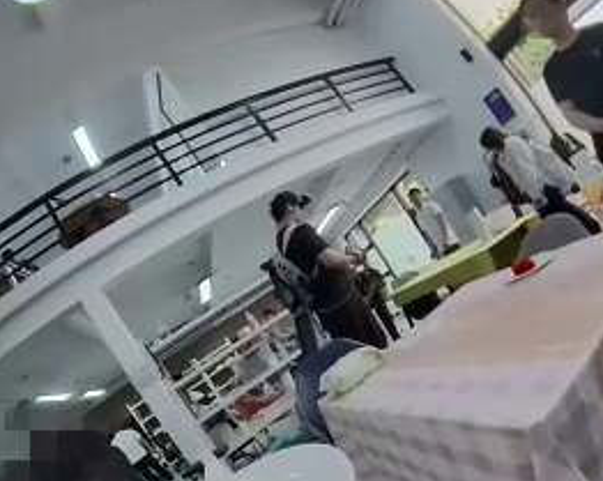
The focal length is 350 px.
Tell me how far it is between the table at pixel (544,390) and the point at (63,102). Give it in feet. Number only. 17.3
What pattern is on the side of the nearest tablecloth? Checkered
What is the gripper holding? Nothing visible
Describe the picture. A tilted view of a bright two-level room with a black-railed balcony, several people standing around, shelves, and tables, the nearest holding a small red item on a plate.
